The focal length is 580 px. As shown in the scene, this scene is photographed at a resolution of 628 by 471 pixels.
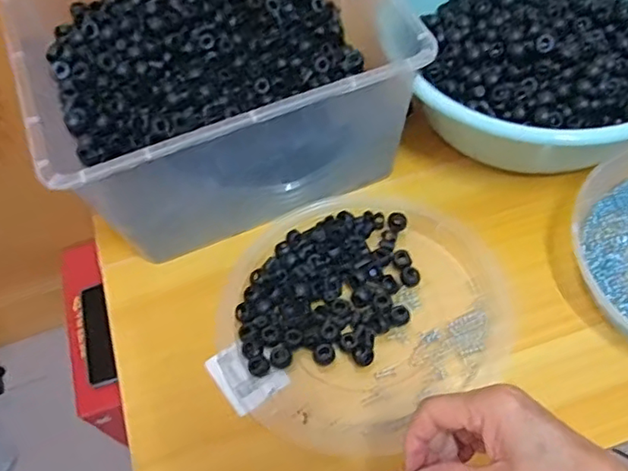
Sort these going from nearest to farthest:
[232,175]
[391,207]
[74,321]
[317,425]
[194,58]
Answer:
[317,425], [232,175], [391,207], [194,58], [74,321]

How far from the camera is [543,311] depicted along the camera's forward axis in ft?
1.548

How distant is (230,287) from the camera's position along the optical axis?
1.664ft

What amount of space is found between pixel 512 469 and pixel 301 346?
0.744 ft

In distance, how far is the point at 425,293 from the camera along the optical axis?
1.592 ft

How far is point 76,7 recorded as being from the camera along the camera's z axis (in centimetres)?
62.0

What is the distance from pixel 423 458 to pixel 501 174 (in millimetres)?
325

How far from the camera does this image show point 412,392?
0.433 meters

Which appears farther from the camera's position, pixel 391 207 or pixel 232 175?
pixel 391 207

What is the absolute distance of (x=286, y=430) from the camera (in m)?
0.432

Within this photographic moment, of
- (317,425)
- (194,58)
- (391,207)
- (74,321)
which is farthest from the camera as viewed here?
(74,321)

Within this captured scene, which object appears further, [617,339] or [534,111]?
[534,111]

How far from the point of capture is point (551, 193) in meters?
0.527

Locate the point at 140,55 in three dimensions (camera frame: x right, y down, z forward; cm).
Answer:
(-15.4, -15.7, 57.6)

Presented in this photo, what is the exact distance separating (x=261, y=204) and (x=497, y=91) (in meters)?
0.231

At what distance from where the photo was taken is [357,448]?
1.364 ft

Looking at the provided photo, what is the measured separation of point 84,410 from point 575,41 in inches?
28.96

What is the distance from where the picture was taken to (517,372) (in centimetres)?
43.1

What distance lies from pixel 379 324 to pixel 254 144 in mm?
174

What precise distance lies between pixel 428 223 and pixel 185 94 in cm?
25.4

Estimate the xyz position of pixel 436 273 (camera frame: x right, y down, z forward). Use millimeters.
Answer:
(108, 35, 497)

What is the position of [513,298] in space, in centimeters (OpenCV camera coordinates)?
(17.3, 5.6, 48.0)

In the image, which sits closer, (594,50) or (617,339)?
(617,339)
